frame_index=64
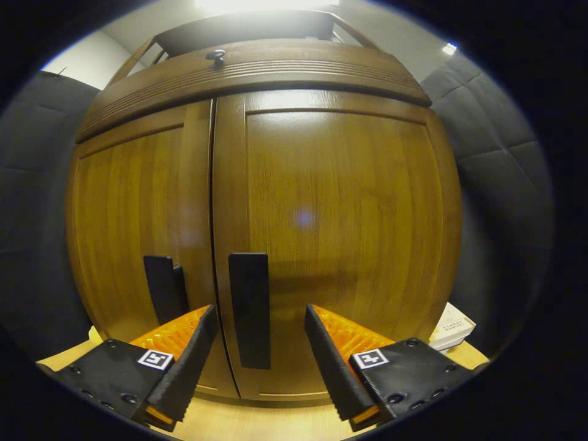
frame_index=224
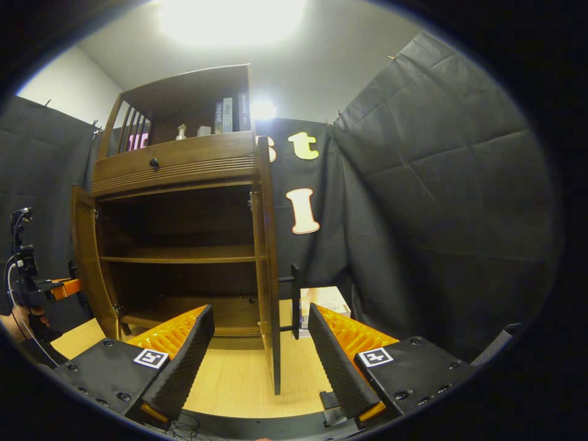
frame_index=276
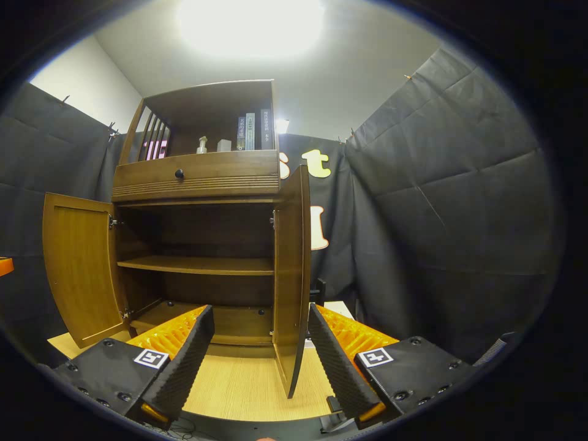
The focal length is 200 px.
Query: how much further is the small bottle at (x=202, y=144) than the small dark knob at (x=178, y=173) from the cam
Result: 0.257 meters.
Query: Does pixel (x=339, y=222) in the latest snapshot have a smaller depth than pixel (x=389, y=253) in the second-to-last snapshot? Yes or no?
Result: No.
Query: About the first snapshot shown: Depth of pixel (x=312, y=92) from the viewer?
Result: 0.164 meters.
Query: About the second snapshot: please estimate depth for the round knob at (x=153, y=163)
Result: 0.408 meters.
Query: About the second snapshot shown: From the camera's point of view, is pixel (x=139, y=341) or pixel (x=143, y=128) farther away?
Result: Pixel (x=143, y=128).
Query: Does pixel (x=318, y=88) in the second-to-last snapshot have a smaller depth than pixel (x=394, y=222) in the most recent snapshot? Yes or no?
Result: No.
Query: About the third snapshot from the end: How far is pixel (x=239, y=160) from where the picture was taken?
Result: 0.163 meters.
